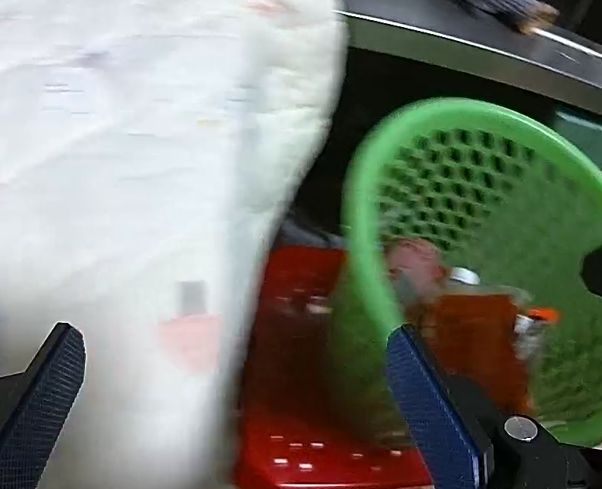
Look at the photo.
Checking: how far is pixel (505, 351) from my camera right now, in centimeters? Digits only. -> 30.6
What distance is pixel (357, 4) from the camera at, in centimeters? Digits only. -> 34.5
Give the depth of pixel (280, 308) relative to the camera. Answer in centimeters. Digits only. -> 49.9
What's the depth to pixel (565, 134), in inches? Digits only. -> 17.3
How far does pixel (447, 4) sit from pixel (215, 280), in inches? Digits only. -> 13.7
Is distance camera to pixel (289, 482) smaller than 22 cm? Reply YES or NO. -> NO
